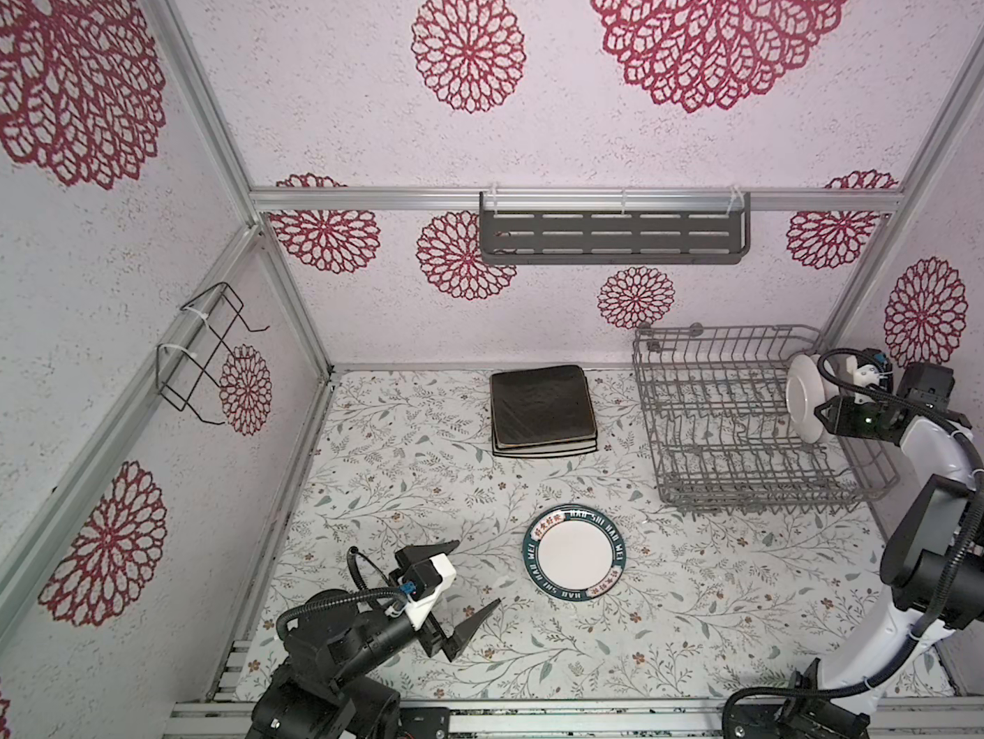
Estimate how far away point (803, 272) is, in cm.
109.4
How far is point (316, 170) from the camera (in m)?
0.920
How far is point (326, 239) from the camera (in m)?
1.024
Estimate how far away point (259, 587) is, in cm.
91.9
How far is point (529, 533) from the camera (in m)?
0.935
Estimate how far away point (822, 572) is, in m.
0.917
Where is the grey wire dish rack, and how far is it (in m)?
(715, 400), 1.180 m
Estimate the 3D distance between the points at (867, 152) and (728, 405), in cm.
52.9
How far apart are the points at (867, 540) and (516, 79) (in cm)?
99.9
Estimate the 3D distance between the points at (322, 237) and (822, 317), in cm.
108.3
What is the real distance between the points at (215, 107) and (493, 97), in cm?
44.3
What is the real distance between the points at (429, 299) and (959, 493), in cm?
97.2
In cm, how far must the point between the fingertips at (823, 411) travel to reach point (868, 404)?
11.8
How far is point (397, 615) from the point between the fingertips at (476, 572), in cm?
13.2
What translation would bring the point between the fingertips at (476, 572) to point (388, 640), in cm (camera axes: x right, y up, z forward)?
-8.7, -4.8, -9.4
